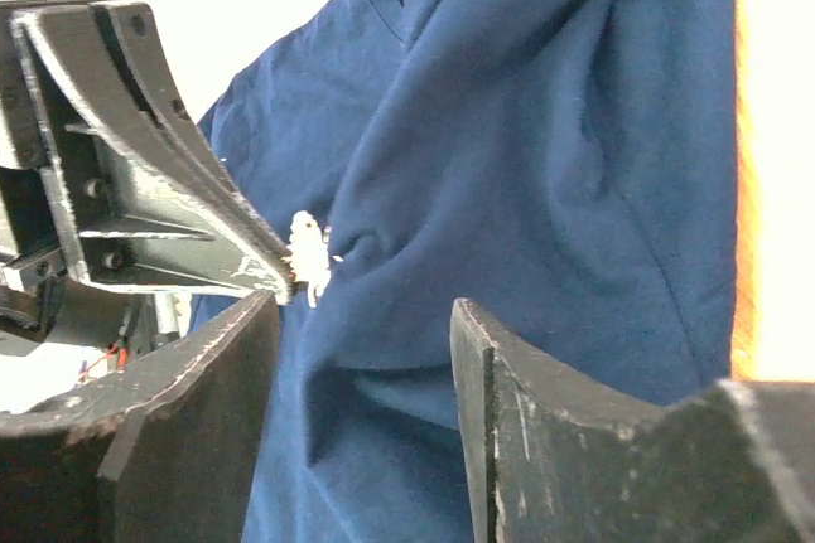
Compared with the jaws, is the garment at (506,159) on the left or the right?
right
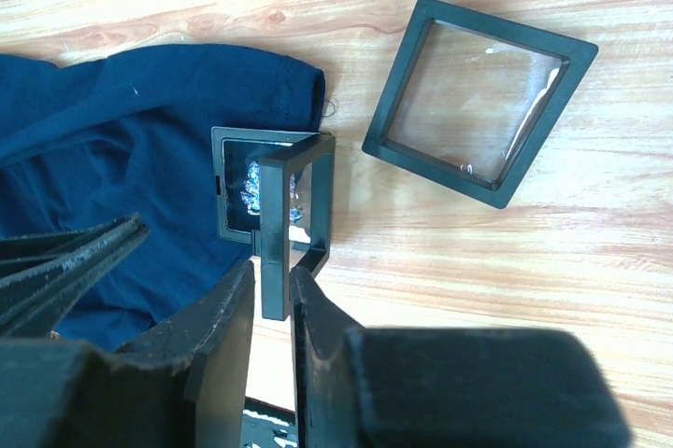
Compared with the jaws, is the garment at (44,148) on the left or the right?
left
